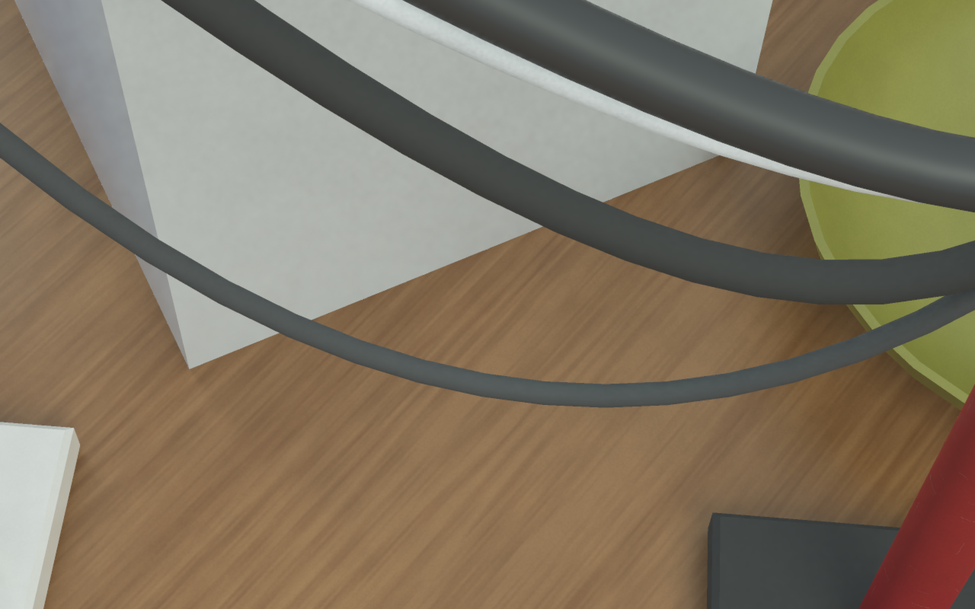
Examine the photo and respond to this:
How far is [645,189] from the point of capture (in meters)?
0.599

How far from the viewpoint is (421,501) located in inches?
21.08

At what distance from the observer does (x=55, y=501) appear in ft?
1.700

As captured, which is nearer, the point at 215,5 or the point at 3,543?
the point at 215,5

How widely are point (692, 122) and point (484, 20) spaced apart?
4.2 cm

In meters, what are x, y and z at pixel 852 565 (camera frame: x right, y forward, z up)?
(0.105, 0.511, -0.075)

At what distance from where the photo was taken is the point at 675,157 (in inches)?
23.38

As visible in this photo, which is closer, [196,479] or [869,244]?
[196,479]

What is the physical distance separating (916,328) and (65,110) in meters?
0.349

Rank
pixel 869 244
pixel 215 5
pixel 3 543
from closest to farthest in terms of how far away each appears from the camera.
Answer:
1. pixel 215 5
2. pixel 3 543
3. pixel 869 244

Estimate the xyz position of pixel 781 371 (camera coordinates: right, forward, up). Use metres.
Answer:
(0.062, 0.379, -0.014)

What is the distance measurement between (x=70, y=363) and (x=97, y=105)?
3.58 inches

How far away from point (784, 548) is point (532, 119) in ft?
0.482

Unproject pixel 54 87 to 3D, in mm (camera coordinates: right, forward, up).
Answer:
(-150, 616, 75)

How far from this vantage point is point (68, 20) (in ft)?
1.619

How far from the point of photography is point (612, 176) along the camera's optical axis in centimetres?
58.4

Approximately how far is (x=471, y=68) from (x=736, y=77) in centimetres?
20.7

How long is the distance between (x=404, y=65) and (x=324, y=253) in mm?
79

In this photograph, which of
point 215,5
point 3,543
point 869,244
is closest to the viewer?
point 215,5

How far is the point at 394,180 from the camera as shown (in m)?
0.527

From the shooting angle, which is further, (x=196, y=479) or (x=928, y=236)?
(x=928, y=236)

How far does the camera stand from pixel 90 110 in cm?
53.4

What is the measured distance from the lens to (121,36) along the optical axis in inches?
16.74
